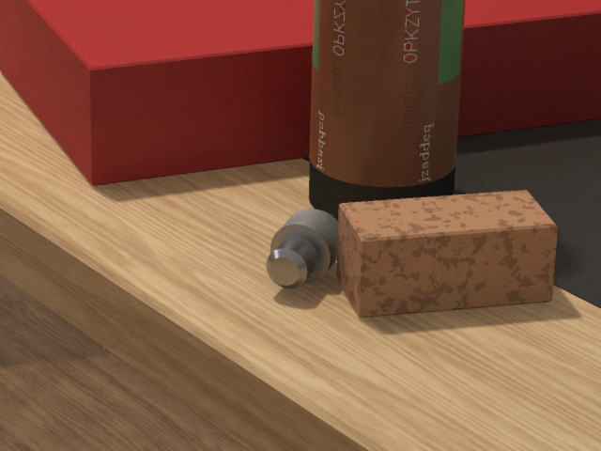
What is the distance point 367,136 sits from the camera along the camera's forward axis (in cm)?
70.8

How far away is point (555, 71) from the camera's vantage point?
80.2 cm

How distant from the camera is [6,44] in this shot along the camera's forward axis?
835 mm

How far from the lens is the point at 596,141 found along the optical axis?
31.41 inches

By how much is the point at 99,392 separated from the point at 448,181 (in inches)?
67.77

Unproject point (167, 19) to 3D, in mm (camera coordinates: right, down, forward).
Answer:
(-48, -75, 779)

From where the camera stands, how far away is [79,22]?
2.537 ft

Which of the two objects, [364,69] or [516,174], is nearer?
[364,69]

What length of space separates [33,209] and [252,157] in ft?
0.278

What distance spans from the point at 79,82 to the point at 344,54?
0.330 ft

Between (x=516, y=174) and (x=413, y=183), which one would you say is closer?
(x=413, y=183)

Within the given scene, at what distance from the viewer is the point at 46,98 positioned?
2.587 ft

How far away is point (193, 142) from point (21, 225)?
0.071m

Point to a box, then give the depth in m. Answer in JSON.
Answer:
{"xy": [445, 253], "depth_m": 0.656}

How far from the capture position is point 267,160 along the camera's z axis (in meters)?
0.769

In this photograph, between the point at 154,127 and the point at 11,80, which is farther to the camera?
the point at 11,80

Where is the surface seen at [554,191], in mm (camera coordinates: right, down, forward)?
(89, -12, 754)

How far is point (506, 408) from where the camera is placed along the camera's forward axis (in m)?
0.609
